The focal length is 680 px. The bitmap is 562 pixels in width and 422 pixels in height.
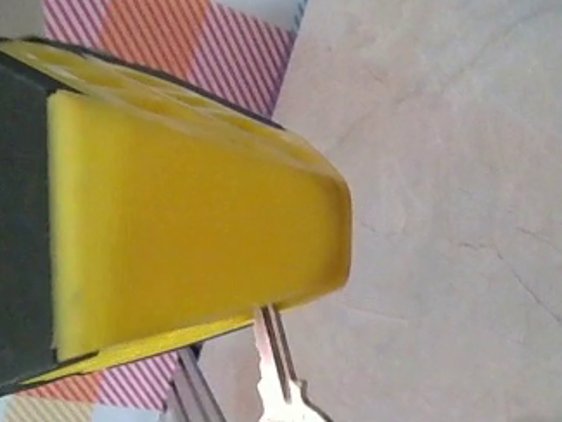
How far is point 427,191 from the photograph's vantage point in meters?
0.389

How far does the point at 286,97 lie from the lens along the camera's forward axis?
0.639m

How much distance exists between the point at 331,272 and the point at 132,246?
27mm

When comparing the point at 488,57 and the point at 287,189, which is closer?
the point at 287,189

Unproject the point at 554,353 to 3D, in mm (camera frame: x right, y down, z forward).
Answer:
(114, 59, 272)

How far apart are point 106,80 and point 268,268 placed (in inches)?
1.63

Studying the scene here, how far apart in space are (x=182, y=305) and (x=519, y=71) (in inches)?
11.64

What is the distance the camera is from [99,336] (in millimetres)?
87

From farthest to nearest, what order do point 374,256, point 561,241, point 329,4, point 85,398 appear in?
1. point 85,398
2. point 329,4
3. point 374,256
4. point 561,241

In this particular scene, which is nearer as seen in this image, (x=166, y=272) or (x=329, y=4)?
(x=166, y=272)

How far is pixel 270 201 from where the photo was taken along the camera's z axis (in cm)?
9.0

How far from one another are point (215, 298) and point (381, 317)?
32.3cm

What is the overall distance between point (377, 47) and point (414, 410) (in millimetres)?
264

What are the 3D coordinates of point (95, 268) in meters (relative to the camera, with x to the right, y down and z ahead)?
(-0.023, 0.007, 0.086)

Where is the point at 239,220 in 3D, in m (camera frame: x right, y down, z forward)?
(-0.005, 0.001, 0.090)

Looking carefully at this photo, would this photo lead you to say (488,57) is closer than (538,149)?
No

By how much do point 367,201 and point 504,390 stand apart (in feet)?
0.607

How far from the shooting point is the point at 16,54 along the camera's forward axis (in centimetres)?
10.5

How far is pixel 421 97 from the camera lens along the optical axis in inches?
16.54

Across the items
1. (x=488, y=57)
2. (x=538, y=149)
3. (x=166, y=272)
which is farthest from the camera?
(x=488, y=57)

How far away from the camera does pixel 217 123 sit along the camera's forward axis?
0.349ft

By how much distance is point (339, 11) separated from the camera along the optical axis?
57.0cm

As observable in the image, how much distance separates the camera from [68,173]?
3.40 inches
